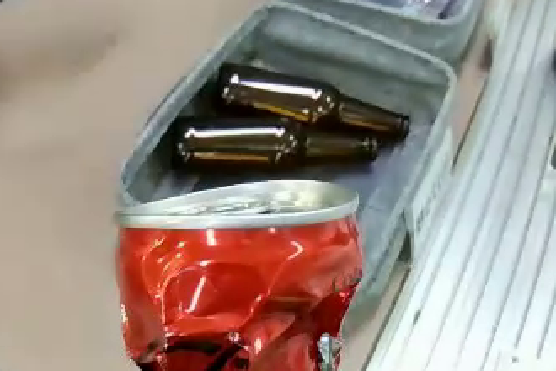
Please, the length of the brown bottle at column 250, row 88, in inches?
8 inches.
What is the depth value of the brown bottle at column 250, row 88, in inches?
22 inches.
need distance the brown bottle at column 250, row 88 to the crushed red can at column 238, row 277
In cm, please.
49 centimeters.
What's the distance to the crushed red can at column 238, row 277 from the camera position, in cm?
12 centimeters.
